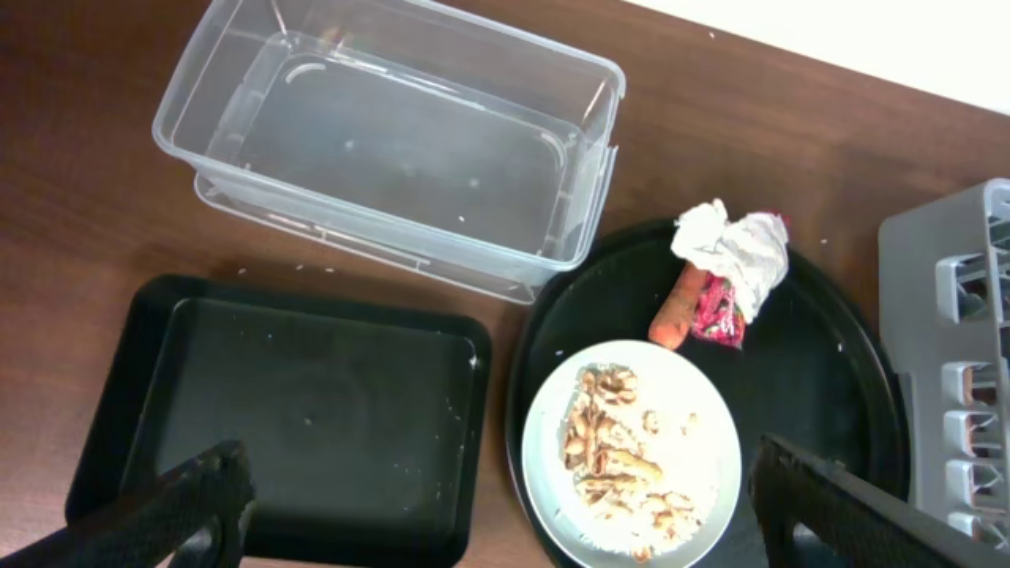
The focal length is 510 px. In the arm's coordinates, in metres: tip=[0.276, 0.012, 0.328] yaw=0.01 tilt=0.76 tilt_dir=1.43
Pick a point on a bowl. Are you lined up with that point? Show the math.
Bowl: pixel (679, 388)
Spot straight below the gripper: (444, 445)
Error right in the picture: about 0.202 m
Error up in the picture: about 0.049 m
Picture right, in the arm's axes = (cos(yaw), sin(yaw)) = (cos(0.01), sin(0.01)) = (1.000, 0.010)
Picture up, in the arm's axes = (-sin(yaw), cos(yaw)) = (-0.010, 1.000)
Move = error right * picture right + error up * picture up = 0.202 * (1.000, 0.010) + 0.049 * (-0.010, 1.000) = (0.202, 0.051) m
Target = tip + move = (0.276, 0.012) + (0.202, 0.051) = (0.478, 0.063) m
Distance to move = sqrt(0.202^2 + 0.051^2) = 0.208 m
Lined up (within 0.02 m)? 0.208 >= 0.02, so no
